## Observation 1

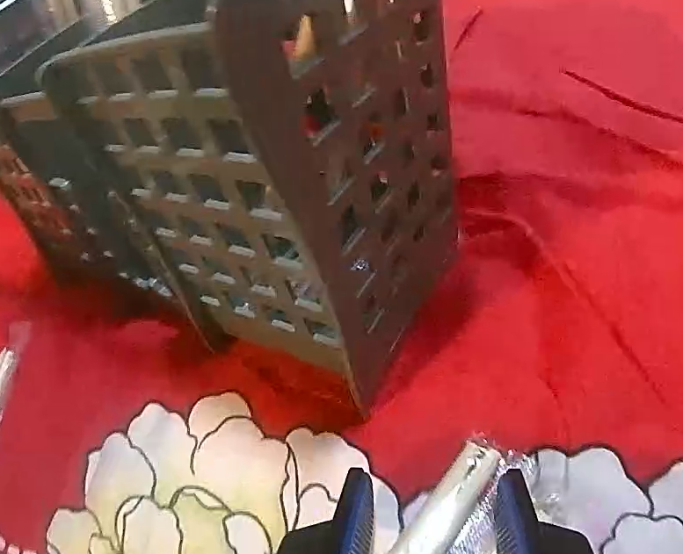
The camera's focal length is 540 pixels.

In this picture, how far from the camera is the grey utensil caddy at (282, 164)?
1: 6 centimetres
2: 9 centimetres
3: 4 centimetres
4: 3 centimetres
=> 2
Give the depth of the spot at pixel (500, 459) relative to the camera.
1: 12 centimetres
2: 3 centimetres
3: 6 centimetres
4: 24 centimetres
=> 1
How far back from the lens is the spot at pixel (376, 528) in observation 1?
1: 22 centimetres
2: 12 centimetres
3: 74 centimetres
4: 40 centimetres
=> 2
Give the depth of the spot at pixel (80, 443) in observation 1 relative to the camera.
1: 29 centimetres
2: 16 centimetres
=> 2
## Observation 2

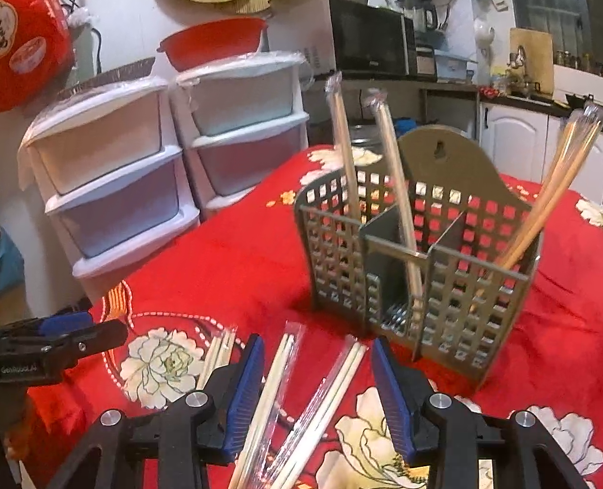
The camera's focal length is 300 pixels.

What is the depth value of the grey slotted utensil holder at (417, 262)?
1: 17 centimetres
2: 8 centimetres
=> 1
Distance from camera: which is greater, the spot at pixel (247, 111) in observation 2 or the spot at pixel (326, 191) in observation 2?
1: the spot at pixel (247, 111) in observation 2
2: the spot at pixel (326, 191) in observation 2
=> 1
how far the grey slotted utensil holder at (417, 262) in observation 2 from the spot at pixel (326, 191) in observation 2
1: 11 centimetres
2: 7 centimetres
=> 1
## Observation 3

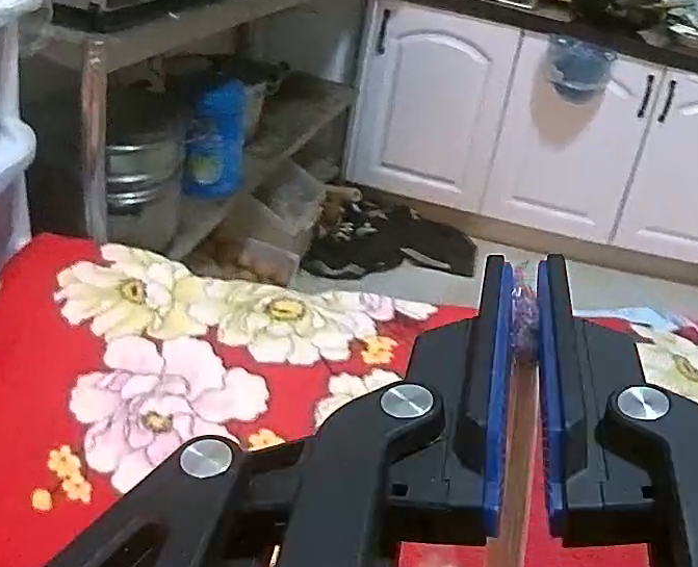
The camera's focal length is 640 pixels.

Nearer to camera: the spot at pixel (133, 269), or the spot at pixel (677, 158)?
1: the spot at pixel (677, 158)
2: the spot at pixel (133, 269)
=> 2
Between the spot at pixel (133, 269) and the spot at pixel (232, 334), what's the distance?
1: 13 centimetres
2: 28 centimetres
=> 1
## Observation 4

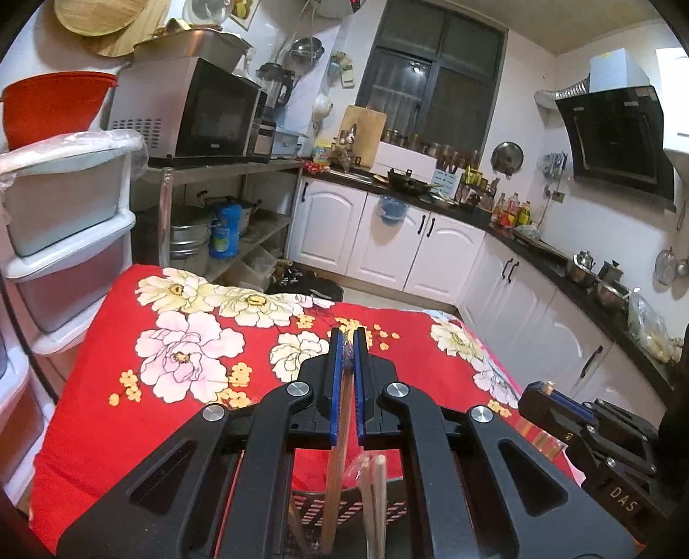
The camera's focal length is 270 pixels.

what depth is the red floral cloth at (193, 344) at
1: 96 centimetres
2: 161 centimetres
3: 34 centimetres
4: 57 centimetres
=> 3
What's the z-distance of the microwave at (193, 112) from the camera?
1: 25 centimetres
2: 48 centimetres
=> 2
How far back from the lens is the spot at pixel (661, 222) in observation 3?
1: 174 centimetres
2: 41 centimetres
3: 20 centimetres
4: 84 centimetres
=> 1
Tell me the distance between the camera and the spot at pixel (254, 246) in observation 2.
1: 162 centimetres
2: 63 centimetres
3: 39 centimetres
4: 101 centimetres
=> 3
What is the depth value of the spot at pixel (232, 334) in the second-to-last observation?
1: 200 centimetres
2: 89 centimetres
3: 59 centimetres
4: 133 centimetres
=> 3
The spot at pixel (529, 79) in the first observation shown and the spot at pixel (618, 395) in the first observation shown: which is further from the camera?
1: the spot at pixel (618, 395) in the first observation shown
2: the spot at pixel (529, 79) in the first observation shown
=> 2
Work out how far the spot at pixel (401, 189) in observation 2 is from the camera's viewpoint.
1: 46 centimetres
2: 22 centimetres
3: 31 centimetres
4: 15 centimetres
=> 2
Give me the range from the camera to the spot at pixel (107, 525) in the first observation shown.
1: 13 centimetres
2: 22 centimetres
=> 1
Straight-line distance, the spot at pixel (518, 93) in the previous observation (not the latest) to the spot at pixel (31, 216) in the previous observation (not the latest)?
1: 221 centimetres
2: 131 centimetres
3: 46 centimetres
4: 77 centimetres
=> 2
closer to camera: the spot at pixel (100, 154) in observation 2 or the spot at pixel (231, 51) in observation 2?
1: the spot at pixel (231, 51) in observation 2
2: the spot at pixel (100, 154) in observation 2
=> 2
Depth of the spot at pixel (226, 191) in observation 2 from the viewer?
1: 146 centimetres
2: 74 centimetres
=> 2
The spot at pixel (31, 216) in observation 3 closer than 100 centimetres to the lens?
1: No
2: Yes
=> 2
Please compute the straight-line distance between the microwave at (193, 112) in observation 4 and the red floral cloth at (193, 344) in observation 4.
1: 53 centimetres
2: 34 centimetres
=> 1
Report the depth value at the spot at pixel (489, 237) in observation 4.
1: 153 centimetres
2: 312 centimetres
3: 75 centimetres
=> 1
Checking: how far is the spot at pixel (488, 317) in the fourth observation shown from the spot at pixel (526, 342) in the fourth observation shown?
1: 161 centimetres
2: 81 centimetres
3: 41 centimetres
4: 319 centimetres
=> 3
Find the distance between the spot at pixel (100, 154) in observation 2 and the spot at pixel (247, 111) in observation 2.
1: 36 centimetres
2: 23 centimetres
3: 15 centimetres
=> 1
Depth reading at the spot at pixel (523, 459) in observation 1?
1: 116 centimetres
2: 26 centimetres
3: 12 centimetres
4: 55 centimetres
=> 3
